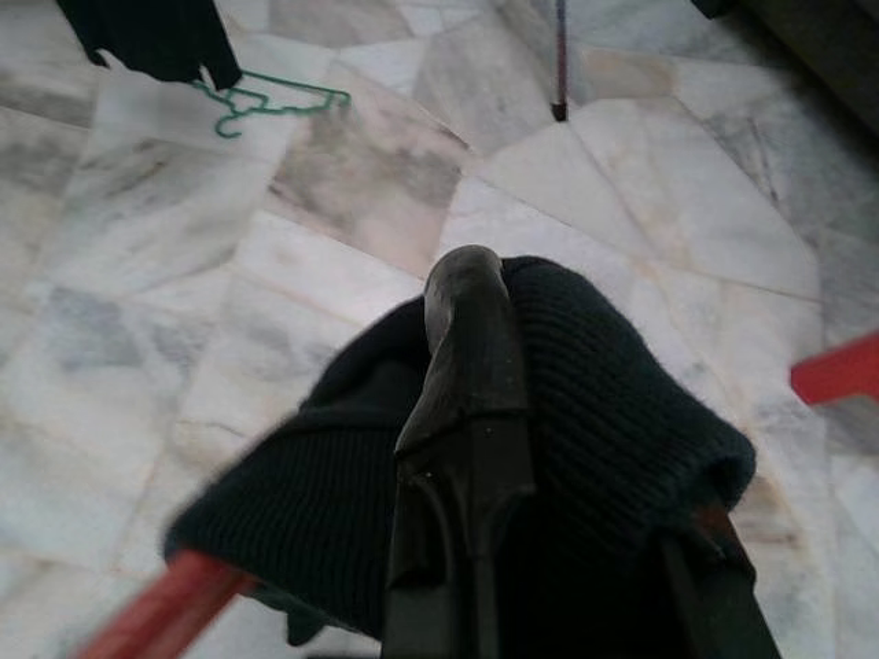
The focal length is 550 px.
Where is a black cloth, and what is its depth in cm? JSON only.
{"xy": [190, 41], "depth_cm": 71.9}
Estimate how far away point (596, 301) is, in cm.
7.9
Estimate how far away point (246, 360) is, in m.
0.778
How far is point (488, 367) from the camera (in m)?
0.063
